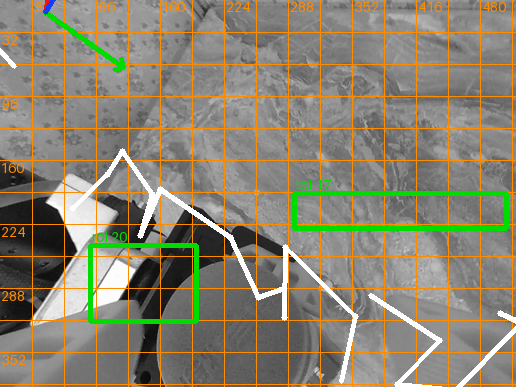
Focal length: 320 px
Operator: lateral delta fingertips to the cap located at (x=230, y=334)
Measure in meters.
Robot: left by 0.010
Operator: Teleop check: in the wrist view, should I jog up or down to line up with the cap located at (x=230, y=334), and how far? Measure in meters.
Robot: down by 0.010
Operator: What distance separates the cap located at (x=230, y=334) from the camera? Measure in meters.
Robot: 0.098
